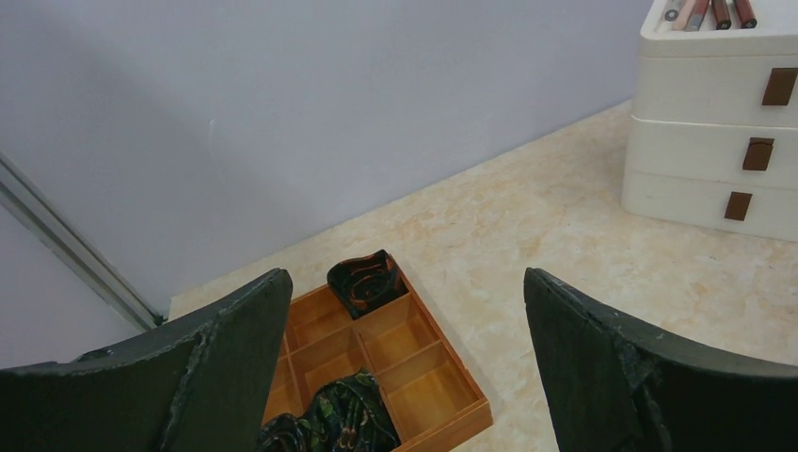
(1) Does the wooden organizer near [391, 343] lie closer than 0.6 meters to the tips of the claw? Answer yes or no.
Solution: yes
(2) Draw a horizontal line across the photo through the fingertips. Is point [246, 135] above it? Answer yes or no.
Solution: yes
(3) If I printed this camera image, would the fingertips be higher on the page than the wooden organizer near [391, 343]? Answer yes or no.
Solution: yes
